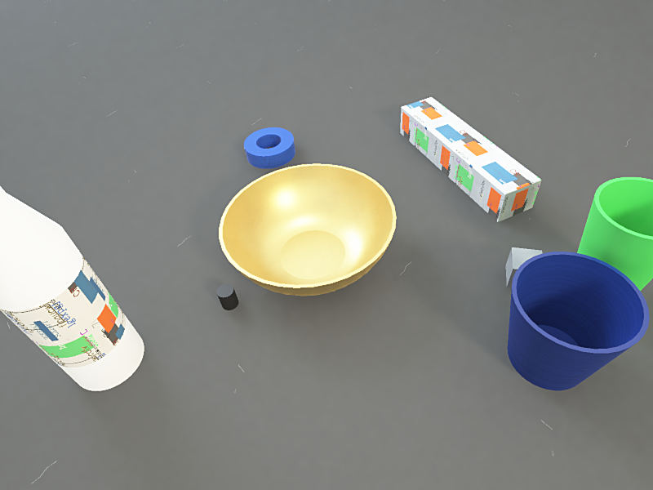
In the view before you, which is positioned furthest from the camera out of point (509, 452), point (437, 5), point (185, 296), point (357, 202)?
point (437, 5)

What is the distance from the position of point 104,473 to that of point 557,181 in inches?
20.14

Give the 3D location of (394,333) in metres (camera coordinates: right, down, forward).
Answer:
(0.059, 0.076, 0.386)

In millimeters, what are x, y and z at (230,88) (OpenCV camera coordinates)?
(-153, -249, 715)

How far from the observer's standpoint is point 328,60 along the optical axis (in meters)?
0.754

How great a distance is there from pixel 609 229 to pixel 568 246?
120 millimetres

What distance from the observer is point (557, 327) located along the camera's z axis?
372 millimetres

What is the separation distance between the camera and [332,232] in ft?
1.543

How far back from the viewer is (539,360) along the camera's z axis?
0.313 meters

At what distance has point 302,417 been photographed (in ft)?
1.125

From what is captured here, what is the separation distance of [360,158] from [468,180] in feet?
0.458

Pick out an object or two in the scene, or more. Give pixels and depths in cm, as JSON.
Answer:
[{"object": "box", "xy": [469, 159], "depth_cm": 47.9}, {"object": "cap", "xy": [227, 296], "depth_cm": 40.3}, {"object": "cup", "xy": [617, 240], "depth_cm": 32.0}, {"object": "bowl", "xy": [308, 229], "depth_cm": 47.6}]

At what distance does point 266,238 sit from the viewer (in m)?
0.463

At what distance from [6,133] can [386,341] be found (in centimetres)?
65.8

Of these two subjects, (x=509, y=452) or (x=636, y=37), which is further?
(x=636, y=37)

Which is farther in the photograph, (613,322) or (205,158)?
(205,158)

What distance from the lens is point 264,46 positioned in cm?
81.4

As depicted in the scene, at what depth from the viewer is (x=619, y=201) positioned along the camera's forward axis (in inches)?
14.16
